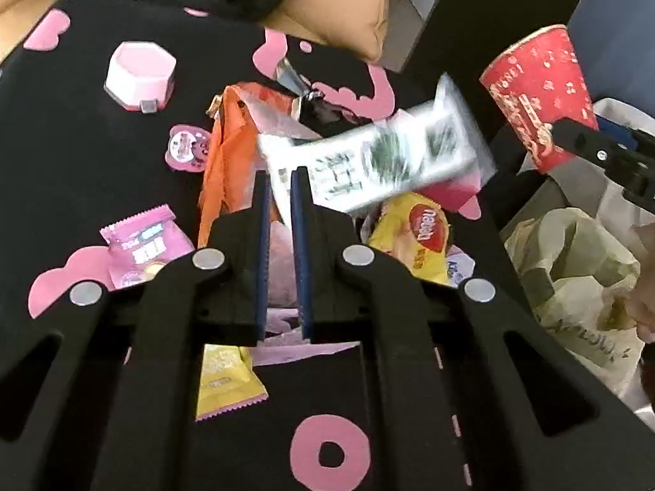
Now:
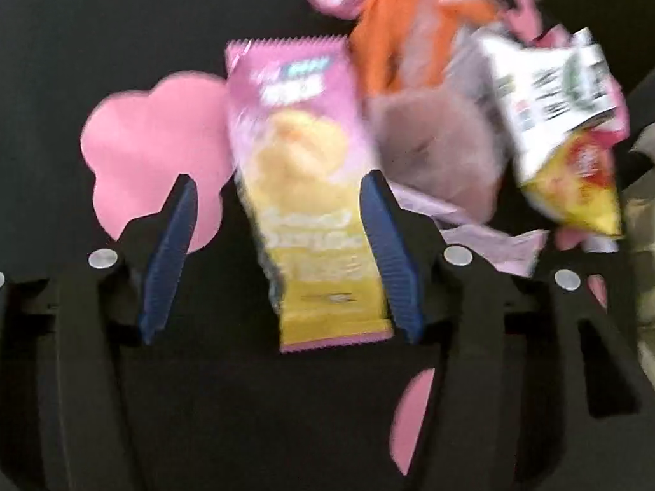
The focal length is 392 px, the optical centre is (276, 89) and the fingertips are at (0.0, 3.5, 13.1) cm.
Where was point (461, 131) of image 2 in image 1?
[285, 254]
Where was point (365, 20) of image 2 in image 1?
[205, 183]
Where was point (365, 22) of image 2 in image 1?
[205, 184]
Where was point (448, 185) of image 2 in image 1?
[287, 296]
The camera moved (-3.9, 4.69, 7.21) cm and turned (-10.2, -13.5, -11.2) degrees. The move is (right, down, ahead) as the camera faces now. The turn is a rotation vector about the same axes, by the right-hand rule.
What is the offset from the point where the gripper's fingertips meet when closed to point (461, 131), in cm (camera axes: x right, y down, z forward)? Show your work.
Same point in image 1: (285, 254)
Lens distortion: too large to triangulate
Estimated depth ≈ 16.5 cm
Right of the camera ≈ 8.5 cm
Down from the camera ≈ 1.9 cm
Offset = (right, down, depth) − fingertips = (8.5, 1.9, 16.5) − (0.0, 3.5, 13.1) = (8.5, -1.6, 3.4) cm
Is that point where the fingertips would close? no
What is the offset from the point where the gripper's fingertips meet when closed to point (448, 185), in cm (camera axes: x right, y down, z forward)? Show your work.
Same point in image 1: (287, 296)
Lens distortion: too large to triangulate
Estimated depth ≈ 16.3 cm
Right of the camera ≈ 7.9 cm
Down from the camera ≈ 4.4 cm
Offset = (right, down, depth) − fingertips = (7.9, 4.4, 16.3) − (0.0, 3.5, 13.1) = (7.9, 0.9, 3.2) cm
Is that point where the fingertips would close? no
